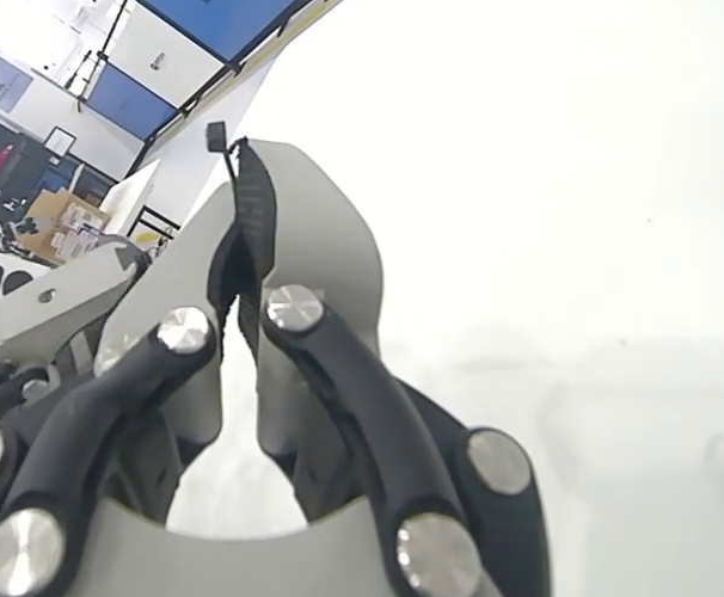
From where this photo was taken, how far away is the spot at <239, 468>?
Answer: Around 29.3 centimetres.
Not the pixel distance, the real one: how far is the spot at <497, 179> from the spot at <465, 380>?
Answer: Just about 9.1 centimetres.
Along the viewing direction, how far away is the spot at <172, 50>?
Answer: It's about 368.8 centimetres away.
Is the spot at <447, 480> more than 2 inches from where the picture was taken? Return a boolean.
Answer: True
